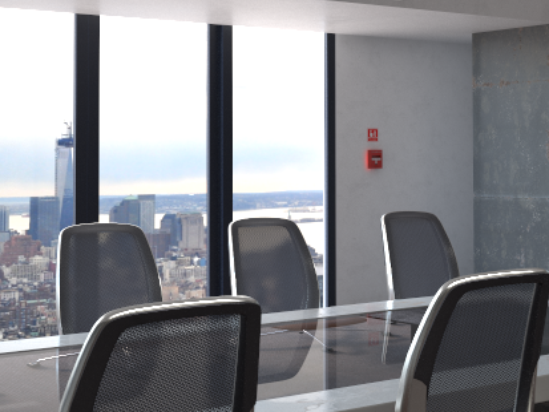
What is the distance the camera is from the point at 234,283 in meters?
5.72

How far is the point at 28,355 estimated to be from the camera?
14.7 ft

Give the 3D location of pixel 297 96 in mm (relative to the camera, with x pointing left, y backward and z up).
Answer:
(-195, -10181, 946)

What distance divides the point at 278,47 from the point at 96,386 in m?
7.72

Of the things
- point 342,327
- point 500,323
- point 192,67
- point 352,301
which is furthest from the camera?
point 352,301

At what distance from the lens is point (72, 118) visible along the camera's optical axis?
9.15m

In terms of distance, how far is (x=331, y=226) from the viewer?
34.1 feet

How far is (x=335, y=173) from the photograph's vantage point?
10412 millimetres

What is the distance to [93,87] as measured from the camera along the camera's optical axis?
922 centimetres

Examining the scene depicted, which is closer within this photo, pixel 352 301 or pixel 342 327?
pixel 342 327

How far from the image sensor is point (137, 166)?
31.0ft

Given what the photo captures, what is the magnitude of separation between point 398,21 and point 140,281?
442 centimetres

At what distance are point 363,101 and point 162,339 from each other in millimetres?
8041

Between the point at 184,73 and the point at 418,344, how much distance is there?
6.82 metres

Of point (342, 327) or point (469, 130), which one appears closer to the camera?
point (342, 327)

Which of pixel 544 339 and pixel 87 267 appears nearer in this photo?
pixel 544 339

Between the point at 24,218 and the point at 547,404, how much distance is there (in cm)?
581

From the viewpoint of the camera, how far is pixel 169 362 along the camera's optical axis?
2.69 meters

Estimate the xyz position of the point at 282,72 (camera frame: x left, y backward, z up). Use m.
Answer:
(-0.07, -10.09, 1.14)

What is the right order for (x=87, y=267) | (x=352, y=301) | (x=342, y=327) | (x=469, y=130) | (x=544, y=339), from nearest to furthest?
(x=544, y=339)
(x=342, y=327)
(x=87, y=267)
(x=352, y=301)
(x=469, y=130)

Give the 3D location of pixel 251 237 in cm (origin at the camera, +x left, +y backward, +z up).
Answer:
(11, -586, -15)

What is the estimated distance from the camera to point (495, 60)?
32.3ft

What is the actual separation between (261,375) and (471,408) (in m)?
0.90
